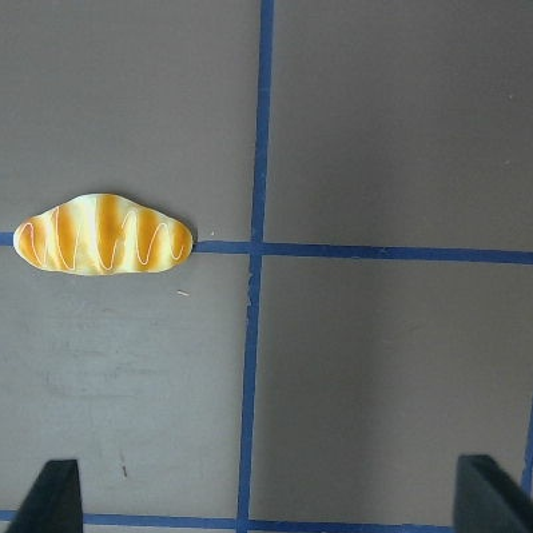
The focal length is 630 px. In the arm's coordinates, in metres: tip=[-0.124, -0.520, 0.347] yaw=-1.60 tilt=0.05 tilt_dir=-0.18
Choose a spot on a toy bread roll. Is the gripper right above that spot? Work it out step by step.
Toy bread roll: at (103, 237)
Going straight down, the gripper lands at: (243, 298)
Error right in the image ~ -0.110 m
Error up in the image ~ 0.052 m
Image right, in the arm's axes = (cos(yaw), sin(yaw)) = (cos(-1.60), sin(-1.60)) = (-0.029, -1.000)
Image up, in the arm's axes = (-sin(yaw), cos(yaw)) = (1.000, -0.029)
Move = error right * image right + error up * image up = -0.110 * (-0.029, -1.000) + 0.052 * (1.000, -0.029) = (0.055, 0.108) m
Goal = tip + move = (-0.124, -0.520) + (0.055, 0.108) = (-0.069, -0.412) m
Distance to move = sqrt(0.055**2 + 0.108**2) = 0.121 m
Lined up (within 0.02 m)? 0.121 >= 0.02, so no
